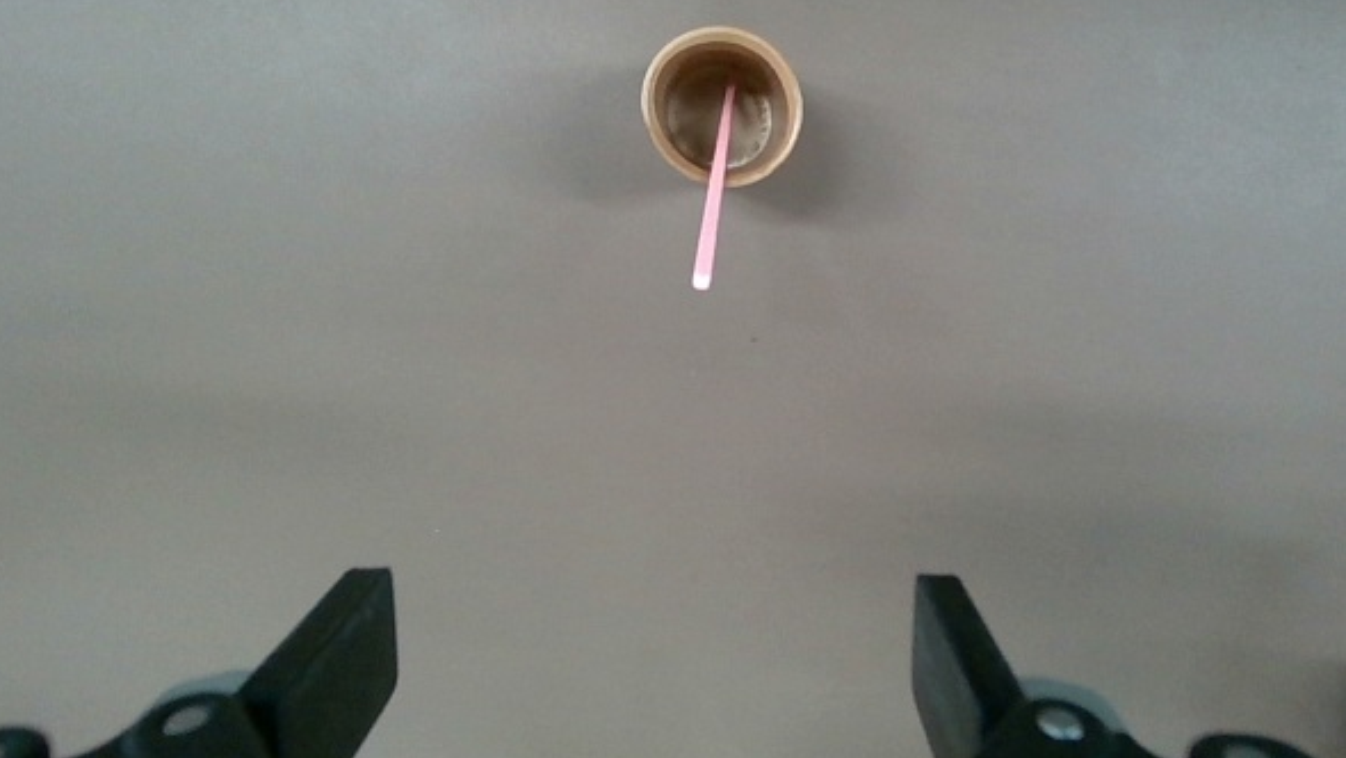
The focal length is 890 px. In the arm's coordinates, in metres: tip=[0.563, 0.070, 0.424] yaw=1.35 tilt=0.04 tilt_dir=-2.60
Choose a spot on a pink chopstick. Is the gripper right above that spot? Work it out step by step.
Pink chopstick: pixel (724, 131)
Going straight down, the gripper lands at: (718, 306)
Gap right in the picture: about 0.006 m
Gap up in the picture: about 0.110 m
Picture right, in the arm's axes = (cos(yaw), sin(yaw)) = (cos(1.35), sin(1.35)) = (0.219, 0.976)
Picture up, in the arm's axes = (-sin(yaw), cos(yaw)) = (-0.976, 0.219)
Move = gap right * picture right + gap up * picture up = 0.006 * (0.219, 0.976) + 0.110 * (-0.976, 0.219) = (-0.106, 0.030) m
Target = tip + move = (0.563, 0.070) + (-0.106, 0.030) = (0.457, 0.100) m
Length of the move = sqrt((-0.106)^2 + 0.030^2) = 0.110 m
Lined up (within 0.02 m)? 0.110 >= 0.02, so no
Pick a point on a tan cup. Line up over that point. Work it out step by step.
Tan cup: pixel (749, 65)
Going straight down, the gripper lands at: (718, 306)
Gap right in the picture: about 0.020 m
Gap up in the picture: about 0.147 m
Picture right, in the arm's axes = (cos(yaw), sin(yaw)) = (cos(1.35), sin(1.35)) = (0.219, 0.976)
Picture up, in the arm's axes = (-sin(yaw), cos(yaw)) = (-0.976, 0.219)
Move = gap right * picture right + gap up * picture up = 0.020 * (0.219, 0.976) + 0.147 * (-0.976, 0.219) = (-0.139, 0.052) m
Target = tip + move = (0.563, 0.070) + (-0.139, 0.052) = (0.424, 0.122) m
Length of the move = sqrt((-0.139)^2 + 0.052^2) = 0.148 m
Lined up before moving (within 0.02 m)? 0.148 >= 0.02, so no
